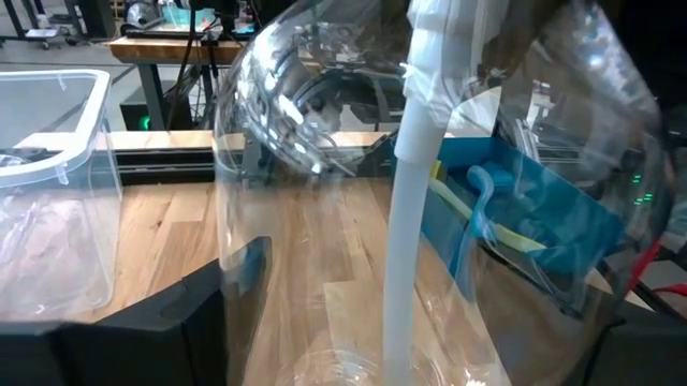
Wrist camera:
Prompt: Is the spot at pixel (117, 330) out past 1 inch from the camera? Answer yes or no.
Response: Yes

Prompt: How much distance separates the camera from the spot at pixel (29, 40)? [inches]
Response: It's roughly 166.8 inches from the lens.

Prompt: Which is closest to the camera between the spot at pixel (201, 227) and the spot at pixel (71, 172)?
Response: The spot at pixel (71, 172), by the look of it.

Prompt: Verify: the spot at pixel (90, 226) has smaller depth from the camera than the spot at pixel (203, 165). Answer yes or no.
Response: Yes

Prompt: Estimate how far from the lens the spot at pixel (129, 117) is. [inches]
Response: I'd say 69.7 inches.

